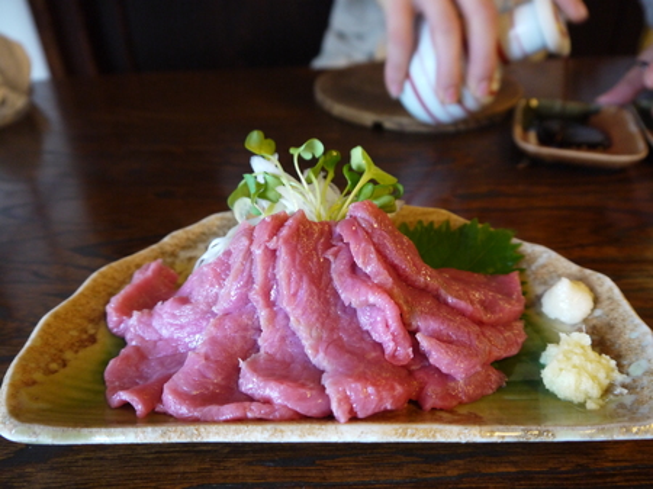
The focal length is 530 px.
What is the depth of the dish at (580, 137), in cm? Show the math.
Edges: (512, 126), (647, 143)
Real size: about 10.0 cm
Apparent size = sqrt((647 - 512)^2 + (143 - 126)^2) = 136 px
Distance from the camera = focal length * real size / apparent size = 530 * 10.0 / 136 = 39.0 cm
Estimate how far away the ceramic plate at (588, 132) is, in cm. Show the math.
Edges: (512, 125), (647, 142)
Real size: about 10.0 cm
Apparent size = sqrt((647 - 512)^2 + (142 - 125)^2) = 136 px
Distance from the camera = focal length * real size / apparent size = 530 * 10.0 / 136 = 39.0 cm
